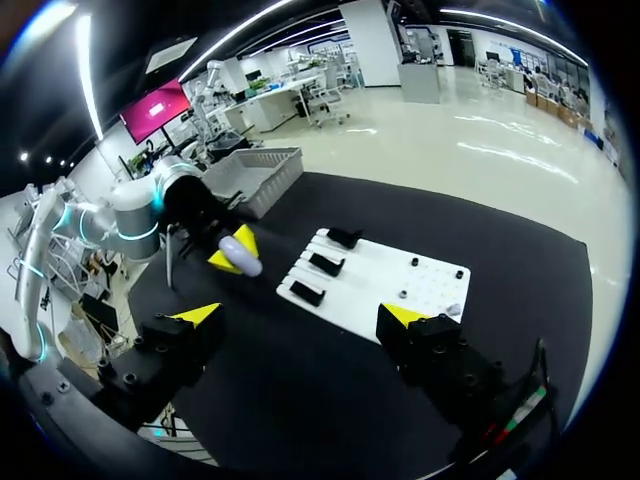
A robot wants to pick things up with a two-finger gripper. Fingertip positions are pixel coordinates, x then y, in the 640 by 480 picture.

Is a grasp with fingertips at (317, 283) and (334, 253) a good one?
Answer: Yes

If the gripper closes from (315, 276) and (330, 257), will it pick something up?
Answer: Yes

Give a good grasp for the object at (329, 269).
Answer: [[322, 278], [334, 259]]

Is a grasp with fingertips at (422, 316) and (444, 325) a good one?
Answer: No

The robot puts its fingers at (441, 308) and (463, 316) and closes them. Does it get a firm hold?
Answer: Yes

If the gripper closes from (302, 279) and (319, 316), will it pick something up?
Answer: Yes

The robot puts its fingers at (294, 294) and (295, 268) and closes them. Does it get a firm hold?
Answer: No

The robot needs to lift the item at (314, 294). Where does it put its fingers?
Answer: [[304, 309], [317, 287]]

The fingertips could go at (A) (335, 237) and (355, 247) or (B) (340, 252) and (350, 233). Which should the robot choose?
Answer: B

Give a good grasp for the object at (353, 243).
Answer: [[322, 242], [370, 242]]

